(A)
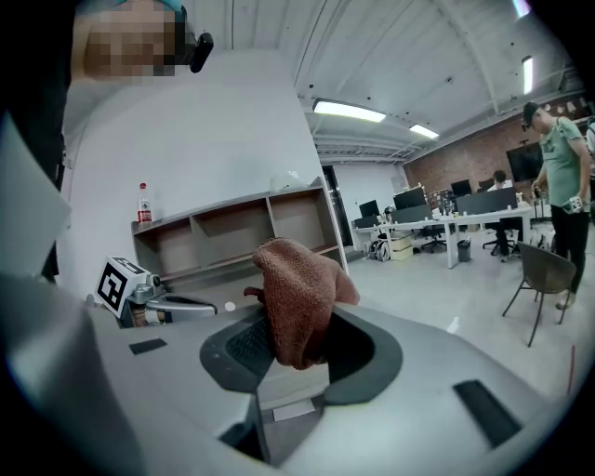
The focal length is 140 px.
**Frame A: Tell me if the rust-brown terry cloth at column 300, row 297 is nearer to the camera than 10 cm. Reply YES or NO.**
YES

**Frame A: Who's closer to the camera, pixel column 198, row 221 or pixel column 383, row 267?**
pixel column 198, row 221

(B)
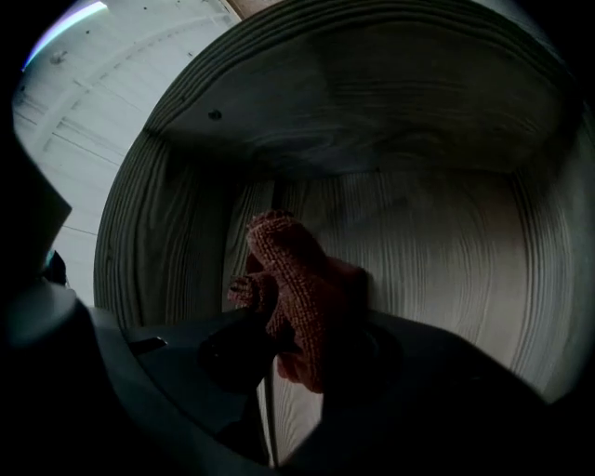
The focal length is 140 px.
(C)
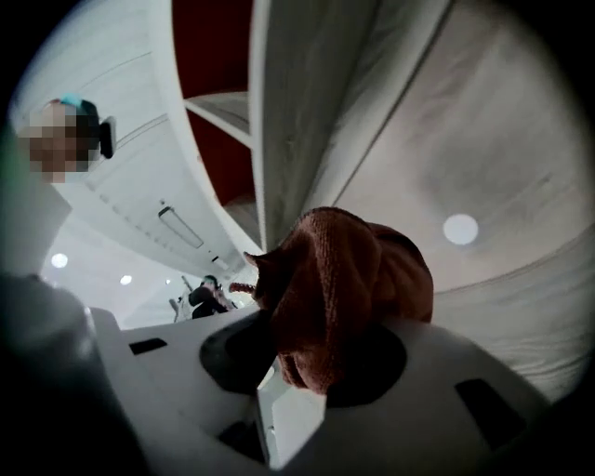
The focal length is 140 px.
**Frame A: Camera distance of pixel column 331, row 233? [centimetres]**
65.2

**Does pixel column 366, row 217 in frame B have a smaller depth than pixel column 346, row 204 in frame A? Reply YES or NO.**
YES

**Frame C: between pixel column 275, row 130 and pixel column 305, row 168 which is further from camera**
pixel column 305, row 168

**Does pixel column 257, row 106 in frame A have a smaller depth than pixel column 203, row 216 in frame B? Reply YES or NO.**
NO

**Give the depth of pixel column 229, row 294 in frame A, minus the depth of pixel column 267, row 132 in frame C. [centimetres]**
51.1

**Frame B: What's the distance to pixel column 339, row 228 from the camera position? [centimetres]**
11.9

